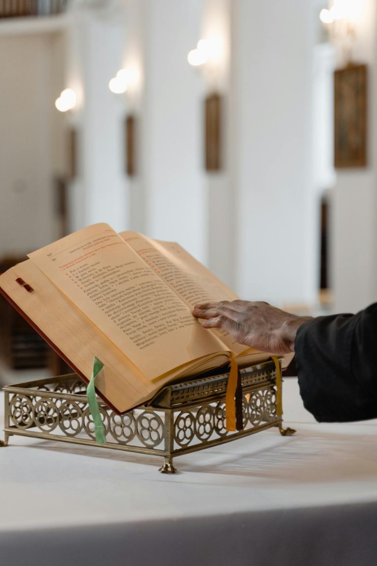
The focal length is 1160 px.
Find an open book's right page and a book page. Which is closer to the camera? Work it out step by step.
Open book's right page: pixel (186, 279), depth ≈ 169.5 cm
Book page: pixel (125, 300), depth ≈ 153.5 cm
Compare the depths: 153.5 < 169.5
Answer: book page
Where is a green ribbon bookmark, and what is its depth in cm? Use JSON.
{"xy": [95, 403], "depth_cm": 150.1}
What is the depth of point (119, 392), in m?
1.46
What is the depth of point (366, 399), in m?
1.39
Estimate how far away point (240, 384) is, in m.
1.58
